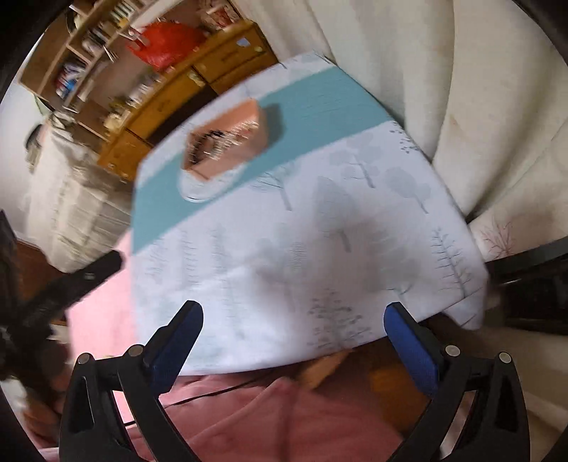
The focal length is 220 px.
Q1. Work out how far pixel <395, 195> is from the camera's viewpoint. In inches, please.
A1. Depth: 10.4 inches.

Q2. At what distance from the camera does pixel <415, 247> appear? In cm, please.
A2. 24.0 centimetres or so.

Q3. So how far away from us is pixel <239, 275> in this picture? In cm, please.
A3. I'd say 32.5 centimetres.

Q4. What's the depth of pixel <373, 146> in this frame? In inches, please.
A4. I'd estimate 11.6 inches.

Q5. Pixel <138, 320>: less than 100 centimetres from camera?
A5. yes

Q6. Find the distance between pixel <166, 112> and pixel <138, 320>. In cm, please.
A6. About 106.2 centimetres, straight-line.

